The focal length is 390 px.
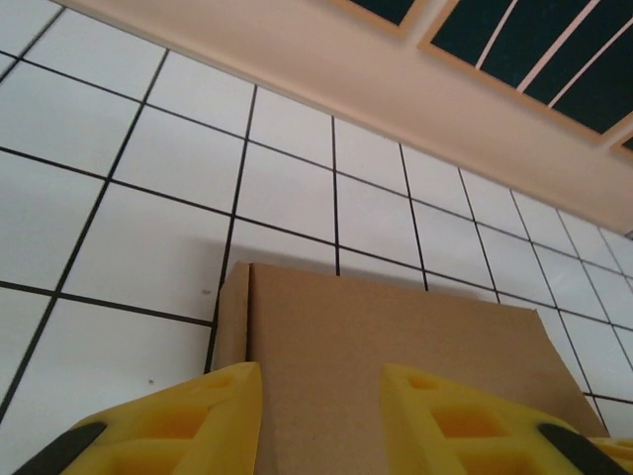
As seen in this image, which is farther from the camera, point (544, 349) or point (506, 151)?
point (506, 151)

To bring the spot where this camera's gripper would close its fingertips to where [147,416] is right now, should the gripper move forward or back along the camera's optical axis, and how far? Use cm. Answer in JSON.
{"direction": "back", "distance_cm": 2.6}

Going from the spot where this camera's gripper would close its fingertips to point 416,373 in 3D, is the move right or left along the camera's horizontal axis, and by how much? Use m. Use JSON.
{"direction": "right", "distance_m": 0.021}

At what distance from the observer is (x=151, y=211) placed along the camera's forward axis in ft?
0.990

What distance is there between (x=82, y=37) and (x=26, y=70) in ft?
0.248

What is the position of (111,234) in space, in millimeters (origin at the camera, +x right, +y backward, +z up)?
(-145, -277, 4)

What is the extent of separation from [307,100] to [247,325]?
1.101ft

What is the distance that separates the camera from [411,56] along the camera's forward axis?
46.5 cm

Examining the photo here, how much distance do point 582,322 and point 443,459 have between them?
0.525 meters

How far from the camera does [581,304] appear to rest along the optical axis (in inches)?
19.53

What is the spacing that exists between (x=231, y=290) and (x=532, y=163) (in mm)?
538

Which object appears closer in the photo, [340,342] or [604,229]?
[340,342]

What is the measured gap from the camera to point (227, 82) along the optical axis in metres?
0.432

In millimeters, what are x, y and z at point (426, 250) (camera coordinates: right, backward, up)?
(120, -420, -12)

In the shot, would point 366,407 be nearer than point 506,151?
Yes

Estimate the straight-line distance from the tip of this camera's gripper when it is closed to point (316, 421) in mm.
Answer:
131

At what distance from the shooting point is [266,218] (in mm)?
348

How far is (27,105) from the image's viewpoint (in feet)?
1.003

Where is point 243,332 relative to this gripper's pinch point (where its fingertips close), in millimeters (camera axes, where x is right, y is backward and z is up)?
(-42, -130, -19)

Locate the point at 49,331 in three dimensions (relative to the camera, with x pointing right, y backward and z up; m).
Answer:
(-0.156, -0.228, -0.054)

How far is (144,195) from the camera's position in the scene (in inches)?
12.09

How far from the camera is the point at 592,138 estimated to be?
55.9 centimetres

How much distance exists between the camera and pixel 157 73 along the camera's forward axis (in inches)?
15.38

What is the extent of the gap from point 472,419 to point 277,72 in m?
0.476

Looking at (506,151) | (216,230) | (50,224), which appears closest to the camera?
(50,224)

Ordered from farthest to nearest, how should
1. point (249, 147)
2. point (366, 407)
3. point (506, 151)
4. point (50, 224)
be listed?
point (506, 151) → point (249, 147) → point (50, 224) → point (366, 407)

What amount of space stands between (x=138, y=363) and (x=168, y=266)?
0.072 metres
